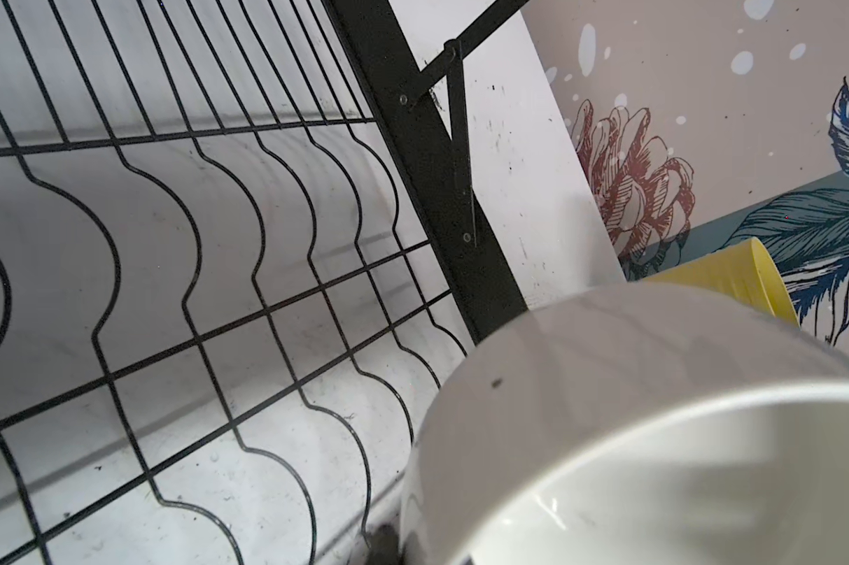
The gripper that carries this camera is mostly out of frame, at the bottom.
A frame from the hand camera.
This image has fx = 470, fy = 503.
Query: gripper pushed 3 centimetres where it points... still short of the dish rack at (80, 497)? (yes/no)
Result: yes
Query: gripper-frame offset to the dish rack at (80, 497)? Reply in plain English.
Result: The fingertips will meet the dish rack at (80, 497) after a gripper-frame move of 11.9 centimetres to the left, 5.6 centimetres down and 5.8 centimetres forward.
